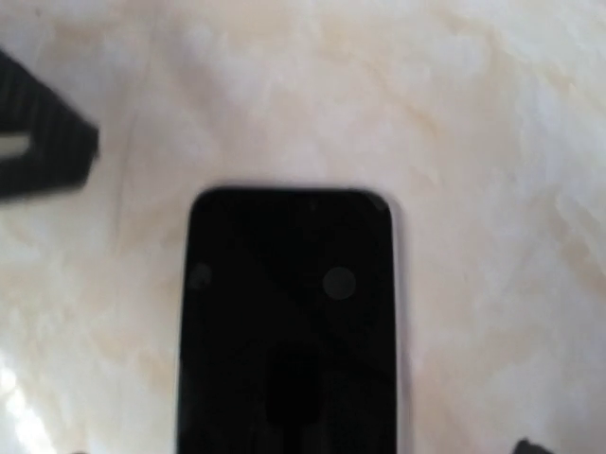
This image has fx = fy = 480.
Q: Who's closer to the camera, the spot at pixel [253, 376] or the spot at pixel [277, 25]?
A: In the depth comparison of the spot at pixel [253, 376] and the spot at pixel [277, 25], the closer one is the spot at pixel [253, 376].
Q: Which is more close to camera, the spot at pixel [330, 96] or the spot at pixel [239, 262]?
A: Looking at the spot at pixel [330, 96] and the spot at pixel [239, 262], the camera sits closer to the spot at pixel [239, 262].
Q: How far into the scene is the spot at pixel [78, 134], counting from the camera in cm?
A: The estimated depth of the spot at pixel [78, 134] from the camera is 10.0 cm.
Q: From the camera, how far is the spot at pixel [350, 220] in cm?
A: The z-distance from the camera to the spot at pixel [350, 220] is 16.5 cm.
Q: how far is it the spot at pixel [239, 262] to the spot at pixel [340, 243]
Use cm.
A: Measured point to point, the spot at pixel [239, 262] and the spot at pixel [340, 243] are 3.5 cm apart.
Q: What's the distance to the spot at pixel [340, 243] from the camera position in cm?
A: The estimated depth of the spot at pixel [340, 243] from the camera is 16.3 cm.
